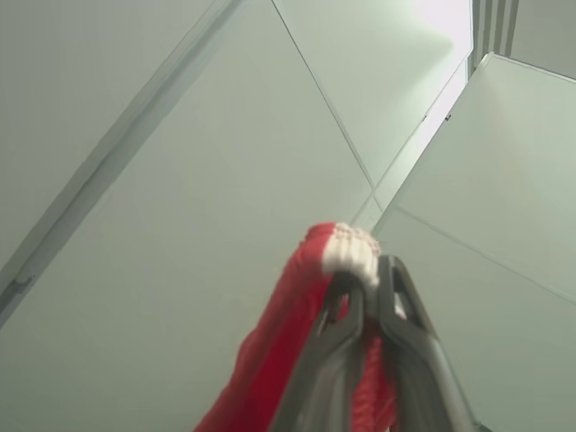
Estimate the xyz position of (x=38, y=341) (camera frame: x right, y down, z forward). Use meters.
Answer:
(-0.490, 0.253, 0.896)

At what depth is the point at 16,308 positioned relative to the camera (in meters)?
0.835

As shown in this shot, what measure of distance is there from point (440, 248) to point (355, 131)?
503mm

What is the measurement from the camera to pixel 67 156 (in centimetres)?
77.9

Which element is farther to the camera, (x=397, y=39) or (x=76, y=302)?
(x=397, y=39)

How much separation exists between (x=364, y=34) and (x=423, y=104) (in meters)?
0.581

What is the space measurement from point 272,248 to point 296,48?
617 mm

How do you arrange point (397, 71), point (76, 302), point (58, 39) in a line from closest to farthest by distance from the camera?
1. point (58, 39)
2. point (76, 302)
3. point (397, 71)

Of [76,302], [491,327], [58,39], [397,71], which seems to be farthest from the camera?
[397,71]

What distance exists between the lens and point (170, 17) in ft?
2.569

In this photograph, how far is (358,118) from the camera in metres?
1.359

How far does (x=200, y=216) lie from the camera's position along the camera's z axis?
3.510 ft

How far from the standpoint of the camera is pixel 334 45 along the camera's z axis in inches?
44.37

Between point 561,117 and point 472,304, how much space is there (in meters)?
0.768

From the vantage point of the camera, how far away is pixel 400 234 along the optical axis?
1.429 meters

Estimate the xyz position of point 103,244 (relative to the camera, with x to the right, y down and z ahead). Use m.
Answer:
(-0.366, 0.060, 0.910)

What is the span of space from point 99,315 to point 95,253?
0.166 meters

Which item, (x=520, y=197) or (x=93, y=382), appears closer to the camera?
(x=93, y=382)

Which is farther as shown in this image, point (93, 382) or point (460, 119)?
point (460, 119)

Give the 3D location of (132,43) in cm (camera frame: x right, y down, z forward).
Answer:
(-25.6, -29.1, 76.1)

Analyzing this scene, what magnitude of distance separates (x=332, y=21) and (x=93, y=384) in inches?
42.81

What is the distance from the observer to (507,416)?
1077 millimetres

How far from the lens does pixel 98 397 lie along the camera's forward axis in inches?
42.98
